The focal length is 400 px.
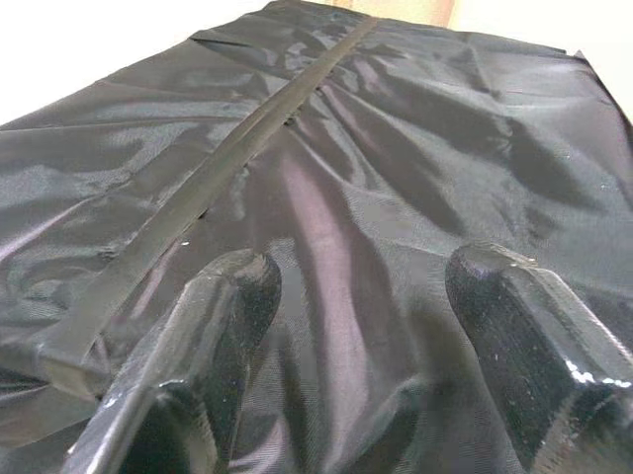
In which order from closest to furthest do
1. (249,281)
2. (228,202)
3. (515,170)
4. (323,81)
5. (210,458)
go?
(210,458) → (249,281) → (228,202) → (515,170) → (323,81)

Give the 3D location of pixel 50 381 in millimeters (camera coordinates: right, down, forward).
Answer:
(-70, 37, 101)

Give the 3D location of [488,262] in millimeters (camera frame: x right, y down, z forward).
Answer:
(35, 5, 85)

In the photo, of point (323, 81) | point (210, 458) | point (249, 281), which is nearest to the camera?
point (210, 458)

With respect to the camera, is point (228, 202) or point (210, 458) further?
point (228, 202)

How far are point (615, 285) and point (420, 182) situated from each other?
83 millimetres

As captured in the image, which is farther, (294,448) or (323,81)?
(323,81)

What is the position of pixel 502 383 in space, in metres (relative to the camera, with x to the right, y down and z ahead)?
(0.035, 0.028, 0.077)

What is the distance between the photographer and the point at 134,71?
0.245 meters

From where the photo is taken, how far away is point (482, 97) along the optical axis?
269 millimetres

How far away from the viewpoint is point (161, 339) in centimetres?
6.3

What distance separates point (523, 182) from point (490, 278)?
132 mm

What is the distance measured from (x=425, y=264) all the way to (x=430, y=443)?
60 mm

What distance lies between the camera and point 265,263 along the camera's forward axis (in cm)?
9.7

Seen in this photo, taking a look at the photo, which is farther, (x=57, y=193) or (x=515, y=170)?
(x=515, y=170)

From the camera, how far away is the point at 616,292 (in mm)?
135

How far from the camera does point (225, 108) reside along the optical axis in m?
0.220

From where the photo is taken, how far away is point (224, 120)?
20.7 cm

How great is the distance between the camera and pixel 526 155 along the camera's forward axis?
210mm

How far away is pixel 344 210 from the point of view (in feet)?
0.512

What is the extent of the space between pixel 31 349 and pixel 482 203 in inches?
6.57

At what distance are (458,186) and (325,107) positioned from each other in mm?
95

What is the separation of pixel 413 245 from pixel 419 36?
1.161 ft
